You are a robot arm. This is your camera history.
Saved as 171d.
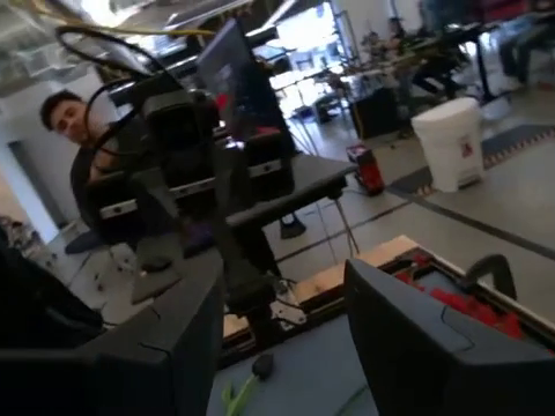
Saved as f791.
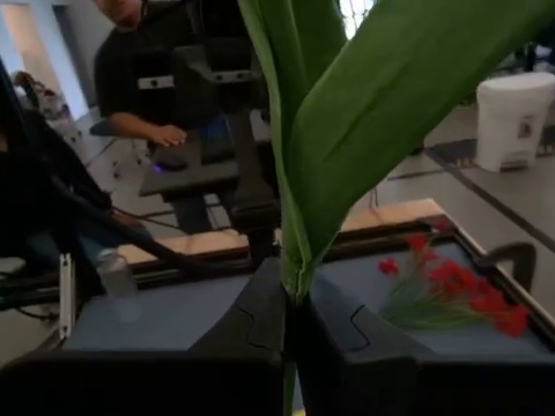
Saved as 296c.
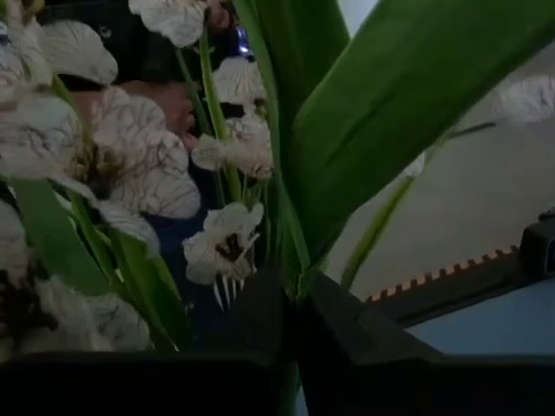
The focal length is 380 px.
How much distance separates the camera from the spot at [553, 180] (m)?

~1.88 m.

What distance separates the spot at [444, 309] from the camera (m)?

~0.37 m.

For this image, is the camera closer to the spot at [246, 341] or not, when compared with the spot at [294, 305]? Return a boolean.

True

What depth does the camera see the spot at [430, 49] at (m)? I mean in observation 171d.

~4.53 m.

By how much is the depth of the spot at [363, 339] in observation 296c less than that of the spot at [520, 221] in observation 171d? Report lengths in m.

2.33 m.

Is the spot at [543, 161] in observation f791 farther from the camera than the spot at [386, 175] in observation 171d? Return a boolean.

False

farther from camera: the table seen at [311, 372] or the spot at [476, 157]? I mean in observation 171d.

The spot at [476, 157].

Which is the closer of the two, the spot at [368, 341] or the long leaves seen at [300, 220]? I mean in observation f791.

The spot at [368, 341].

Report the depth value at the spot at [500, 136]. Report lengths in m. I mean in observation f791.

~2.76 m.

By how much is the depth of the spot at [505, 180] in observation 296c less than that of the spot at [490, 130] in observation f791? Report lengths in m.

0.84 m.

